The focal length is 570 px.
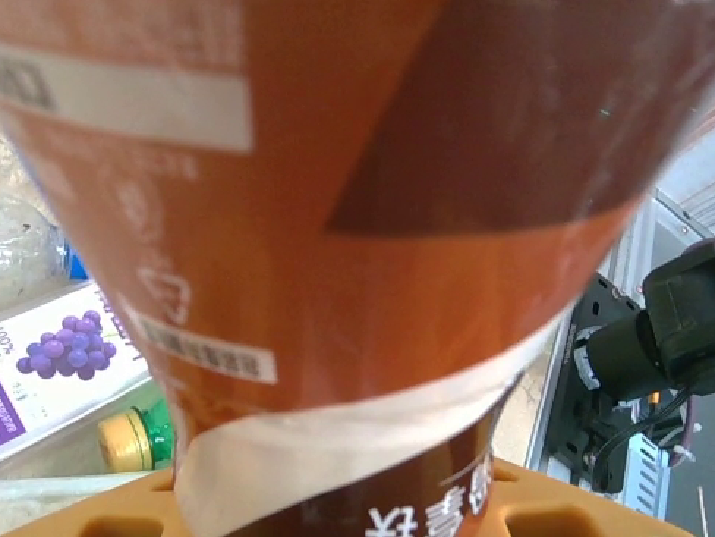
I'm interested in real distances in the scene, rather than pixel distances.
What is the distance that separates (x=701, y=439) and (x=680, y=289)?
0.22 meters

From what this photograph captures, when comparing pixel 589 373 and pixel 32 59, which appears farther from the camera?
pixel 589 373

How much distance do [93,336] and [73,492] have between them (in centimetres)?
7.6

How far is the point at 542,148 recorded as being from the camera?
40mm

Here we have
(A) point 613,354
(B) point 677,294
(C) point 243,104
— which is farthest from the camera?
(A) point 613,354

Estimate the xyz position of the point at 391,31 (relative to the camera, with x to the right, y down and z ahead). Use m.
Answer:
(0.002, -0.015, 0.035)

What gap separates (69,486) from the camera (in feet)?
0.87

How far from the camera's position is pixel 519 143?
1.56 inches

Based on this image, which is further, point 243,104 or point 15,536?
point 15,536

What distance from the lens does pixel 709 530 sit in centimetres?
48.8

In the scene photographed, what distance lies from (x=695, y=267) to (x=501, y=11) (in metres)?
0.42

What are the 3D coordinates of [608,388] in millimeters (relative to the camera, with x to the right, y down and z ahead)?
(200, 95, 465)

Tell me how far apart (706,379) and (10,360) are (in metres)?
0.41

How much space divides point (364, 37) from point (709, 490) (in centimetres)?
60.4

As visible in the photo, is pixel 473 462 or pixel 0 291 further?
pixel 0 291

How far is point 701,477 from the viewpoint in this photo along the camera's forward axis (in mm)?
514

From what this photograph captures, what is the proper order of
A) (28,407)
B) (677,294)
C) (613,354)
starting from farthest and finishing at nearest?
(613,354) > (677,294) > (28,407)

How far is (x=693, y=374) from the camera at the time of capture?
0.39 m

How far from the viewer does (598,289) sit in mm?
546

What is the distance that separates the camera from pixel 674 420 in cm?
51.8

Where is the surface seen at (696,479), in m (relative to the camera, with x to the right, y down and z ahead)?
(0.295, 0.183, 0.511)

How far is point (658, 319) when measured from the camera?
16.02 inches

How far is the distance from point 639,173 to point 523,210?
1.1 cm
